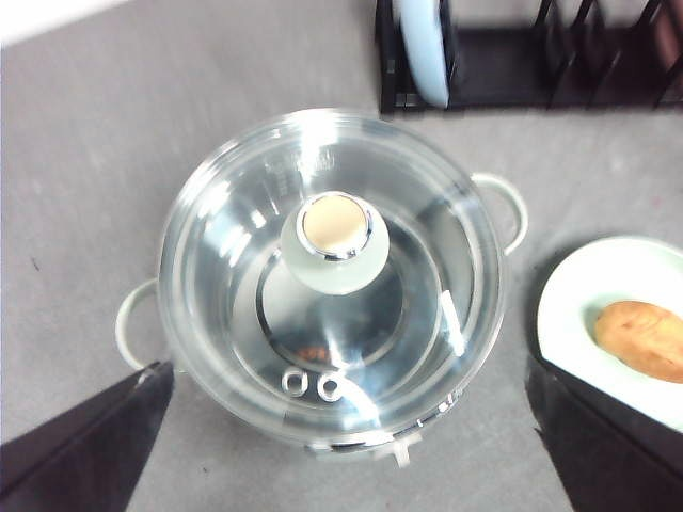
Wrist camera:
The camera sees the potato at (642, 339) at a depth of 42.1 centimeters.
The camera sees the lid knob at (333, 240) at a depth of 28.9 centimeters.
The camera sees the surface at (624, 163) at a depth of 54.6 centimeters.
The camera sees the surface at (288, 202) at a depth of 42.5 centimeters.
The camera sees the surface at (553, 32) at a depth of 54.9 centimeters.
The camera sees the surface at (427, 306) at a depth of 44.2 centimeters.
